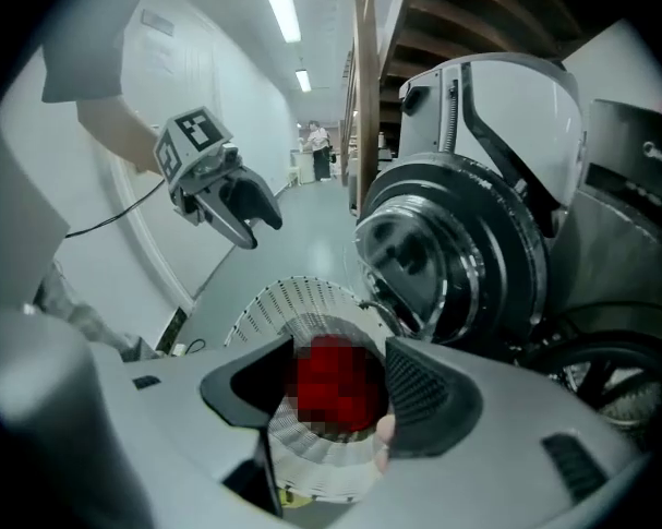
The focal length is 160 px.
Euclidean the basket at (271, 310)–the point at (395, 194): 17 inches
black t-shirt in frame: NO
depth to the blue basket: not visible
